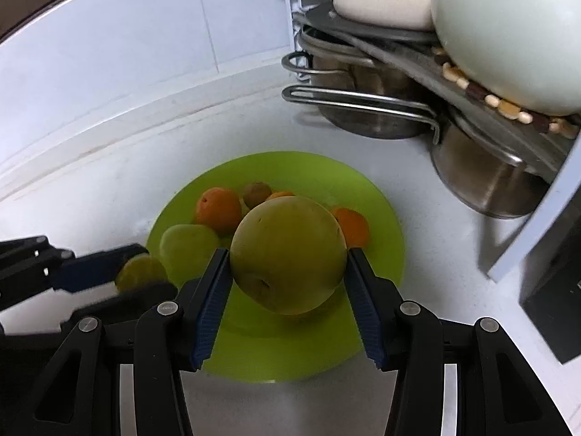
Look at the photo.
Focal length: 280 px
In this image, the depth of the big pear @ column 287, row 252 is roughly 10.0 cm.
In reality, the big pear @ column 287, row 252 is 4.8 cm wide.
